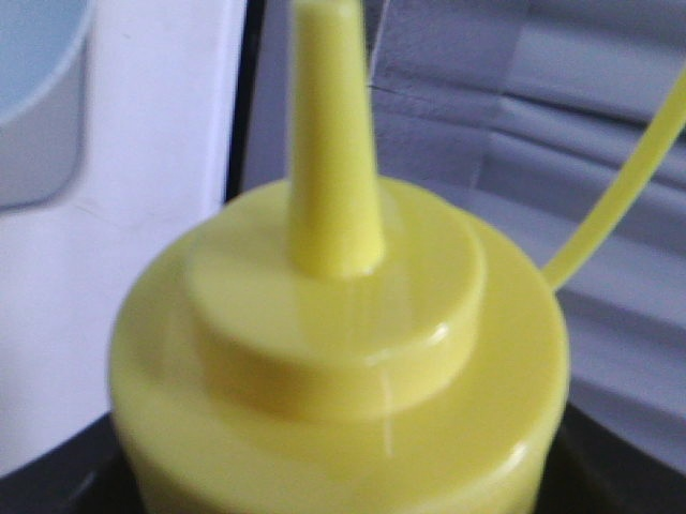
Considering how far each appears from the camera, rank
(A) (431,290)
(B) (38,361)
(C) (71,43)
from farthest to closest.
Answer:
1. (B) (38,361)
2. (C) (71,43)
3. (A) (431,290)

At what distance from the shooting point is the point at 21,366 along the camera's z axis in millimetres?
265

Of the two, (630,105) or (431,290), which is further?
(630,105)

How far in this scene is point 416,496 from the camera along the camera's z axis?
5.2cm

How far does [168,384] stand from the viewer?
60 millimetres

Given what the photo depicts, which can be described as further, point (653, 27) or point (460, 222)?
point (653, 27)

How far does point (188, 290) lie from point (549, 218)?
3.216 ft

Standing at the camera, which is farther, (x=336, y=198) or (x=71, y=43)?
(x=71, y=43)

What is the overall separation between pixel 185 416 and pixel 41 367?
0.263 metres

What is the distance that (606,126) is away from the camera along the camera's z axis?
85.1 cm

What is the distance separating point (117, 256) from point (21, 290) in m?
0.058

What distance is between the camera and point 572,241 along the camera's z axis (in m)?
0.115

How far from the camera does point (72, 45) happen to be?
4.18 inches

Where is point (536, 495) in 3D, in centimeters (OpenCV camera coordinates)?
(2.5, 3.2, 6.8)

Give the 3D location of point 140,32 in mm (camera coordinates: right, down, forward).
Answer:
(-101, -108, 271)

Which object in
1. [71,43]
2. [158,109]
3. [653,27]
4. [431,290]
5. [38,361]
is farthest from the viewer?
[653,27]

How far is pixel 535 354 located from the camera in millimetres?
61

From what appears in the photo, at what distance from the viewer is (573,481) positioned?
65mm

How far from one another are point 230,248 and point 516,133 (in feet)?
2.965

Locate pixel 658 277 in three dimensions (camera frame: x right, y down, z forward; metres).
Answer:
(0.532, 0.055, 0.889)

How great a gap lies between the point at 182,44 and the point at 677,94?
0.852 feet

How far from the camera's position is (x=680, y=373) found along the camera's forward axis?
915 millimetres

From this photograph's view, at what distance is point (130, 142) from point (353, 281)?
0.858 feet
